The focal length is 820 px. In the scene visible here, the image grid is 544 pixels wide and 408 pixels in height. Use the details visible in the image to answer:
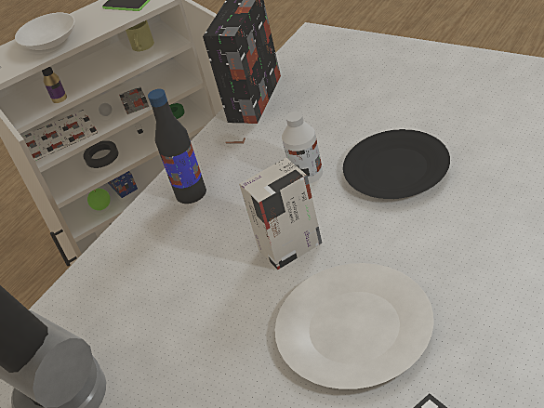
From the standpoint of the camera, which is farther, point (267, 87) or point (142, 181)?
point (142, 181)

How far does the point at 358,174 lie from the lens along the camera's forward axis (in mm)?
1491

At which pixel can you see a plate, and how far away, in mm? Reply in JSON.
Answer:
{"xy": [354, 325], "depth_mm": 1246}

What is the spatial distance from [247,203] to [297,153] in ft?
0.621

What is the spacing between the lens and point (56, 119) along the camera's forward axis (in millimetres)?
2689

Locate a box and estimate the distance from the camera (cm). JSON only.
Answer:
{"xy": [282, 213], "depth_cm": 130.5}

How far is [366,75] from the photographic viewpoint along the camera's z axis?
1732 mm

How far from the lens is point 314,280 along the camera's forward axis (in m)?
1.317

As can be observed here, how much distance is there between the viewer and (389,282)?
1286mm

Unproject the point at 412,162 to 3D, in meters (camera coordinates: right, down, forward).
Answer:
(0.256, -0.076, 1.495)

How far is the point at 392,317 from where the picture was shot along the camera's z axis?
1244 mm

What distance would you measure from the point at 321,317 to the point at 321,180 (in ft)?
1.071

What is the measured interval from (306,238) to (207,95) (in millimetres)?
1438

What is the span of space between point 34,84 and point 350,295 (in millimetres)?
1633

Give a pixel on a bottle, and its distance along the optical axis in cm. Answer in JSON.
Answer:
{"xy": [302, 146], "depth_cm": 145.5}

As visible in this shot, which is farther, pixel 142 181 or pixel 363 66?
pixel 142 181

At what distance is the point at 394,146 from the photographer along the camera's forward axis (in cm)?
153.5

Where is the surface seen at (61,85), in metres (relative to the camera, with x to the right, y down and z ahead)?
(-0.626, -0.352, 2.452)

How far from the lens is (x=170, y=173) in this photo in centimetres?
149.5
